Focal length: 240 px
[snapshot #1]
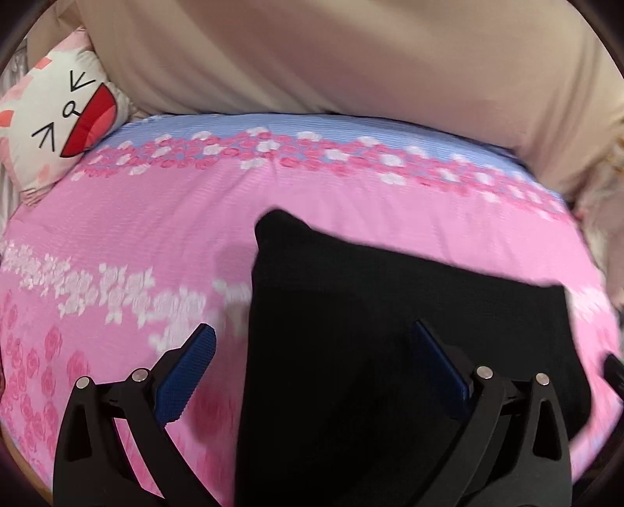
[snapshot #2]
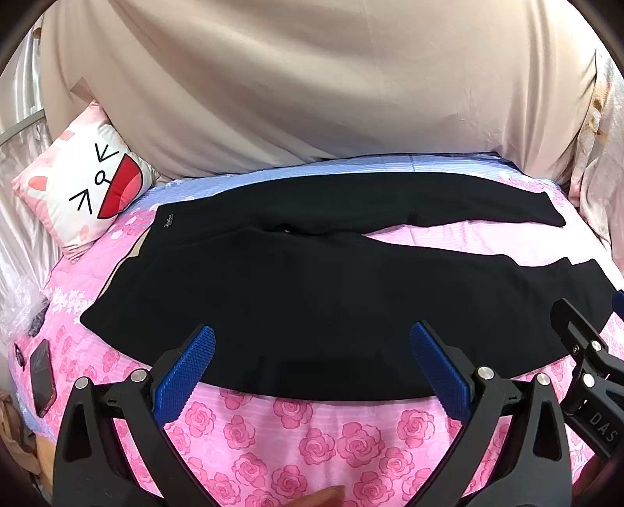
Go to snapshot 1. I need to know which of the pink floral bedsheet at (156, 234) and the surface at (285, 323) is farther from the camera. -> The pink floral bedsheet at (156, 234) is more distant.
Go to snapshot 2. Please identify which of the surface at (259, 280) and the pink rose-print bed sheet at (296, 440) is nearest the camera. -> The pink rose-print bed sheet at (296, 440), by the look of it.
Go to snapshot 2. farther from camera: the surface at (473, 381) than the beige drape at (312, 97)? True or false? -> False.
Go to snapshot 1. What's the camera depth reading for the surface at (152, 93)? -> It's 35.3 centimeters away.
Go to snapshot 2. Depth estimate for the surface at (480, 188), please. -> It's roughly 37.5 centimeters from the lens.
